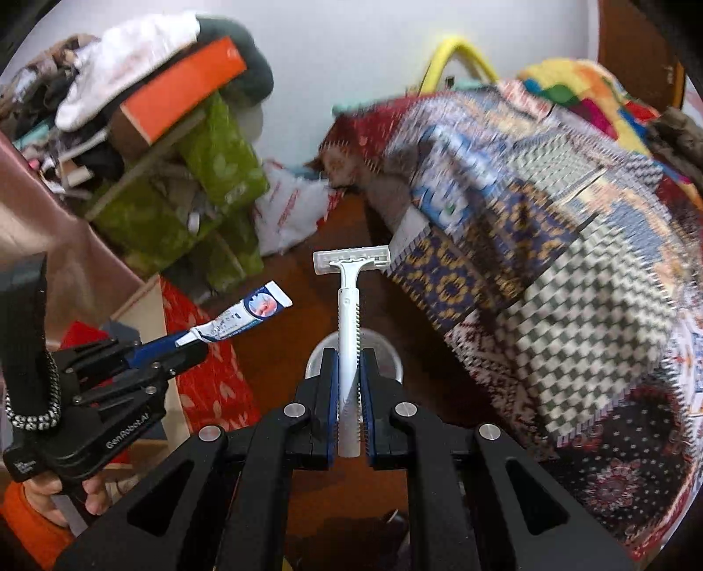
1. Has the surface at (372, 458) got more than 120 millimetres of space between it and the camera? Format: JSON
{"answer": false}
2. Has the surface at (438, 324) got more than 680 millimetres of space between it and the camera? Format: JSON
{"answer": false}
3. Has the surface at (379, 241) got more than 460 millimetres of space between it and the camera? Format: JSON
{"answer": true}
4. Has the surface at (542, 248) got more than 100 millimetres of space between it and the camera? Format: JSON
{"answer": true}
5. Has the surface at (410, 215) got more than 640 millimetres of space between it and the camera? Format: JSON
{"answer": false}
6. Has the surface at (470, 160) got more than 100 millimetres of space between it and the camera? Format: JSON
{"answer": true}
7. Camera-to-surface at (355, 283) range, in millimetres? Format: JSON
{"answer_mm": 132}
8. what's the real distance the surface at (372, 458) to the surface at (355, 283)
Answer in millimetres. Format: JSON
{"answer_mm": 84}
